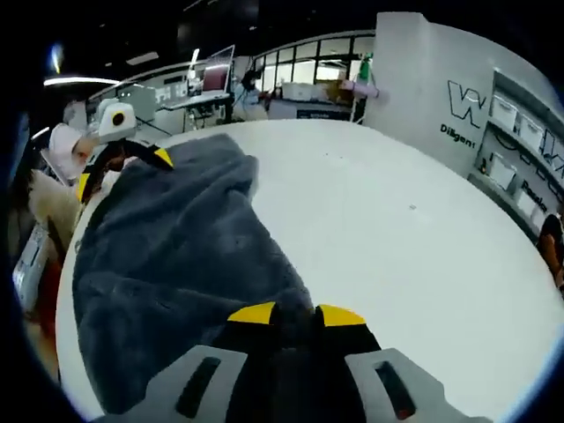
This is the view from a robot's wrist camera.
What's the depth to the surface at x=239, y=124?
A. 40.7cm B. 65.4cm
B. 65.4cm
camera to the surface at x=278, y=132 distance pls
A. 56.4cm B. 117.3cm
A. 56.4cm
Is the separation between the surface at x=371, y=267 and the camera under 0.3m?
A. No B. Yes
B. Yes
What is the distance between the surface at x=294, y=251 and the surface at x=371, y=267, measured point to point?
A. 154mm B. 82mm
B. 82mm
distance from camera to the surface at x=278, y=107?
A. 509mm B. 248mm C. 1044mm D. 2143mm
D. 2143mm
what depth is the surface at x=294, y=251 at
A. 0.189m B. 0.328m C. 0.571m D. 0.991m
A. 0.189m
